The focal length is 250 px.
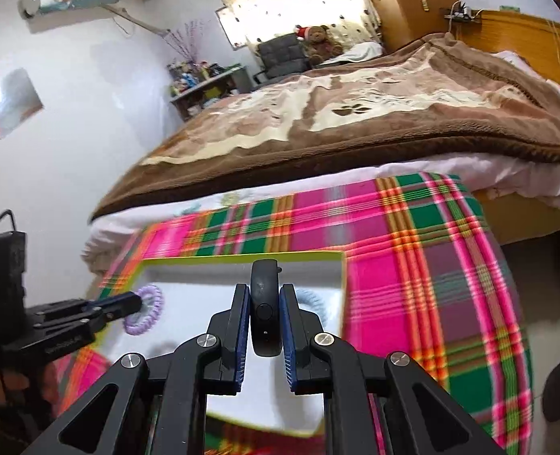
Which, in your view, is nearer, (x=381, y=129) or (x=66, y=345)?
(x=66, y=345)

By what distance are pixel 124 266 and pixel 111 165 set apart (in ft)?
4.873

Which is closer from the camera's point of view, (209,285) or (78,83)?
(209,285)

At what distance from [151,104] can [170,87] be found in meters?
0.397

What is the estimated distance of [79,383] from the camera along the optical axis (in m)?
0.203

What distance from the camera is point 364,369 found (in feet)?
0.210

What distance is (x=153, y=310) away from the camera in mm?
194

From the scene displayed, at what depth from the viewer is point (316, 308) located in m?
0.210

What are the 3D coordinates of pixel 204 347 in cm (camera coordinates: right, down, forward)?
(-2.3, 3.7, 6.8)

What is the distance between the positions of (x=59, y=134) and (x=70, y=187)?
365 mm

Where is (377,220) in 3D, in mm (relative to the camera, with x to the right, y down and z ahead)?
(109, -8, 261)

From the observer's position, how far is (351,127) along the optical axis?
577 millimetres

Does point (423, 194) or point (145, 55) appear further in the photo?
point (145, 55)

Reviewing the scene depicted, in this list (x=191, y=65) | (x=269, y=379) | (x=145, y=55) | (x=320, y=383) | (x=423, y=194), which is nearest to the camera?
(x=320, y=383)

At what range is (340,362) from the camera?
6.2 cm

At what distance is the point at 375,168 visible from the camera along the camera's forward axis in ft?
1.339

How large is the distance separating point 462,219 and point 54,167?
5.702ft

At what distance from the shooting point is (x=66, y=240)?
3.416 ft

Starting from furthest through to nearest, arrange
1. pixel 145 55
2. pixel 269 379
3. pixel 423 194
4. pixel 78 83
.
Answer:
pixel 145 55 > pixel 78 83 > pixel 423 194 > pixel 269 379

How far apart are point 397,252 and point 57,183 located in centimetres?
164.4

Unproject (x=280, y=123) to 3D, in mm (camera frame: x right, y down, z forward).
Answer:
(7, -357, 803)

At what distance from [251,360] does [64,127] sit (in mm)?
1744

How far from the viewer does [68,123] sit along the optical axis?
1.050 metres
